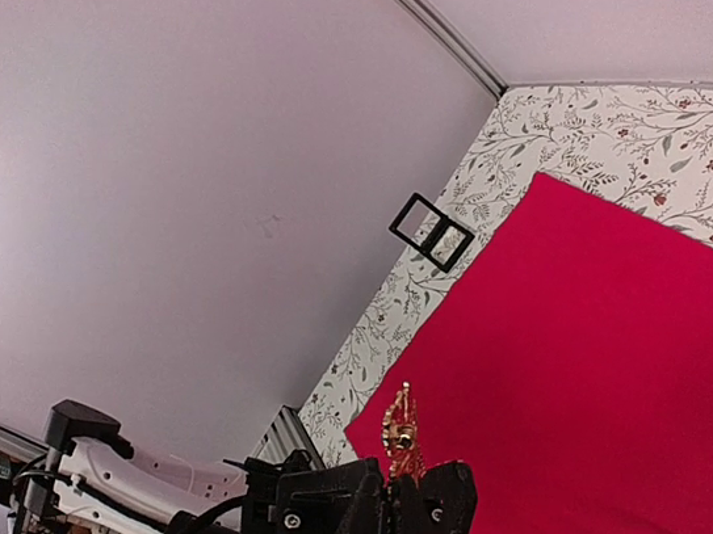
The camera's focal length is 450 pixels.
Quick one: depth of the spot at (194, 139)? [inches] ~24.6 inches
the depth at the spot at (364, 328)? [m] ~0.729 metres
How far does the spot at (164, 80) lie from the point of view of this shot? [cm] ~58.0 centimetres
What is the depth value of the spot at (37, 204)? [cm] ~55.3 centimetres
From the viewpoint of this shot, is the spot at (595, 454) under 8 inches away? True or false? false
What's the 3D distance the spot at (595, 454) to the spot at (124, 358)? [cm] ~68.4 centimetres
